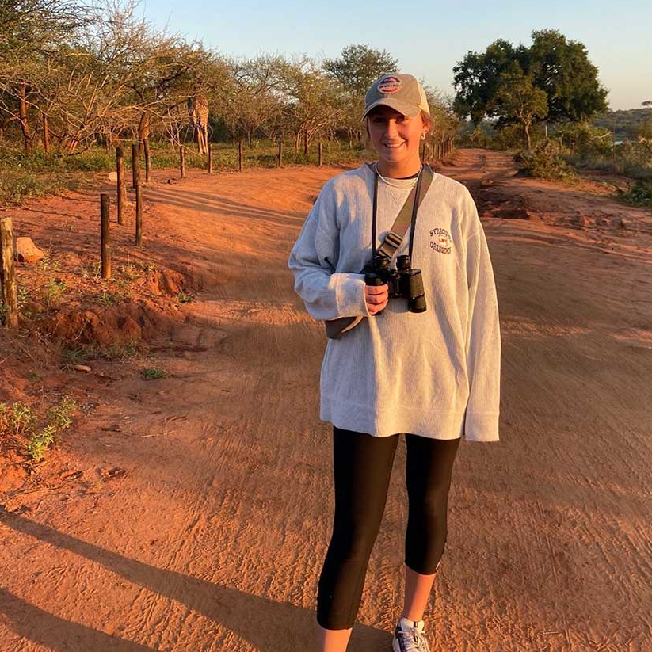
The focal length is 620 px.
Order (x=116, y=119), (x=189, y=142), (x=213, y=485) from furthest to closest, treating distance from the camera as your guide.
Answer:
(x=189, y=142) > (x=116, y=119) > (x=213, y=485)

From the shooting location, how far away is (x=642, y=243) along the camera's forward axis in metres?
11.0

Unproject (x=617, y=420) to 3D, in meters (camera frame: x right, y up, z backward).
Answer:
(2.00, -0.65, -4.22)

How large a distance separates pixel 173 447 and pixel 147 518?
788mm

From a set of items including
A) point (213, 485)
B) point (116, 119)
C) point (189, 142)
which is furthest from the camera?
point (189, 142)

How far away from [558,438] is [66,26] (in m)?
9.40

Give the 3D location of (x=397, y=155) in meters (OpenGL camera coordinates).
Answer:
(0.20, 0.49, -1.78)

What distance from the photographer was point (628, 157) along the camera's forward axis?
76.1 feet

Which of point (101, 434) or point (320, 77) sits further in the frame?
point (320, 77)

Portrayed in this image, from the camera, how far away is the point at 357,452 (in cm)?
179

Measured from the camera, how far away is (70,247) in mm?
7576

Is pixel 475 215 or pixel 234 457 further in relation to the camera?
pixel 234 457

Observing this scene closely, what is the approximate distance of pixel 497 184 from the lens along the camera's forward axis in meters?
18.7

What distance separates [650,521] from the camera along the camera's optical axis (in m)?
3.02

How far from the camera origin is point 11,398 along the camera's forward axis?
4037mm

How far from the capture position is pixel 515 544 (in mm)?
2842

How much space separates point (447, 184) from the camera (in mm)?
1852

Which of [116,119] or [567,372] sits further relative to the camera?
[116,119]

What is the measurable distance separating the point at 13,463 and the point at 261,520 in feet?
4.71

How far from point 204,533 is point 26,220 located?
7.21m

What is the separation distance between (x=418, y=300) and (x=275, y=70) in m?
35.5

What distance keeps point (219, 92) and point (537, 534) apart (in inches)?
1065

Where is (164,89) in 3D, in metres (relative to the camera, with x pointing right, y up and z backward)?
(-5.98, 8.77, -23.13)
